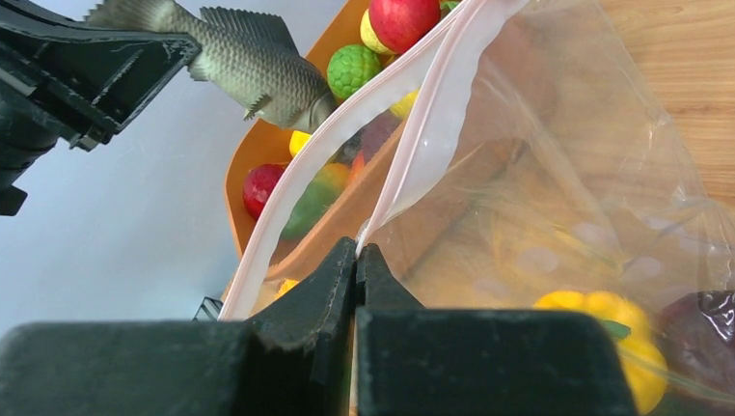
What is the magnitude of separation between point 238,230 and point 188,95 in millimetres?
380

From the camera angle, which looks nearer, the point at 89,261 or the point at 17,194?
the point at 17,194

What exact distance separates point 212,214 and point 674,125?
73.0cm

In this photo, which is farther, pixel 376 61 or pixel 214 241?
pixel 214 241

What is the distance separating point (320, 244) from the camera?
1.221 feet

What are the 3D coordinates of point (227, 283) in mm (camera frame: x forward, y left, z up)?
(851, 285, -153)

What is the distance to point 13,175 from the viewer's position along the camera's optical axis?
301 mm

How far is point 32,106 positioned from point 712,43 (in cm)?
53.6

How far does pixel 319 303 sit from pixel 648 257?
34.8 cm

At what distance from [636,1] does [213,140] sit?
67.8 cm

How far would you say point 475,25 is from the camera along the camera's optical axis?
0.14 meters

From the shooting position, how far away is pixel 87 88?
27.4 cm

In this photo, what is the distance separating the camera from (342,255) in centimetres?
12.4

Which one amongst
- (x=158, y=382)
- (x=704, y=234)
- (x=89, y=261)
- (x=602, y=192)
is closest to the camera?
(x=158, y=382)

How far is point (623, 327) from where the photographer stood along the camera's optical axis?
0.26 meters

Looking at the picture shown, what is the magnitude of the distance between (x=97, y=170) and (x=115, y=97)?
18.74 inches

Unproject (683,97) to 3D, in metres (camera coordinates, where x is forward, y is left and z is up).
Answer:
(0.360, -0.284, 0.099)

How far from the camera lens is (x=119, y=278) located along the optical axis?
73.1 centimetres

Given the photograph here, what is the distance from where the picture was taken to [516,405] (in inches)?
1.16

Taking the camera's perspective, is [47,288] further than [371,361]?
Yes

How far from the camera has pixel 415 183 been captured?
0.15 metres

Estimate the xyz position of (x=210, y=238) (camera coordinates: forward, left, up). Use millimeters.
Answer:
(812, 305, -60)

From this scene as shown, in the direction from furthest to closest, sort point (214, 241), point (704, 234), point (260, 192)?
point (214, 241) > point (260, 192) > point (704, 234)
